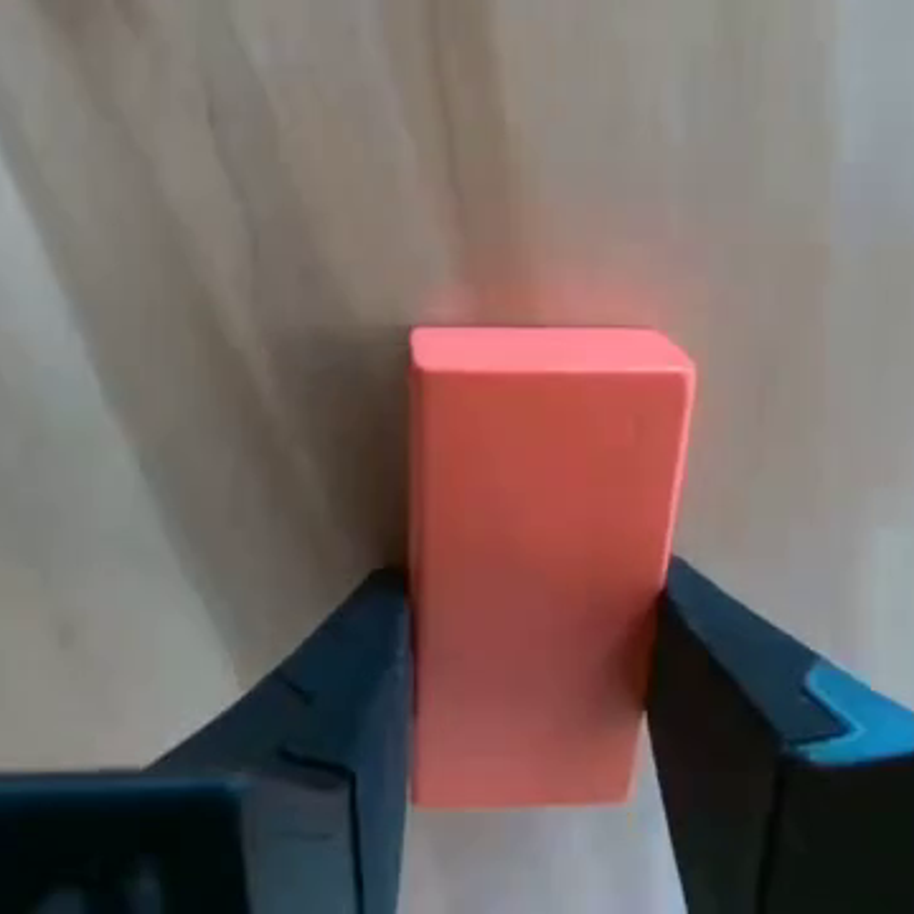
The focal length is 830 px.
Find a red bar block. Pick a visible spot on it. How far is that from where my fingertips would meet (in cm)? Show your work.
Where the fingertips would meet: at (522, 602), depth ~ 10.9 cm
Red bar block: at (552, 404), depth ~ 8.4 cm
Ahead = object depth - fingertip depth = 8.4 - 10.9 = -2.5 cm
Right of the fingertips ~ 0.1 cm
Down from the fingertips ~ -2.4 cm
Total distance = sqrt(ahead**2 + right**2 + down**2) = sqrt((-2.5)**2 + 0.1**2 + (-2.4)**2) = 3.5 cm
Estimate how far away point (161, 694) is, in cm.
12.3
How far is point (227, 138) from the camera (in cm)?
8.9
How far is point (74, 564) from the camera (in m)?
0.11
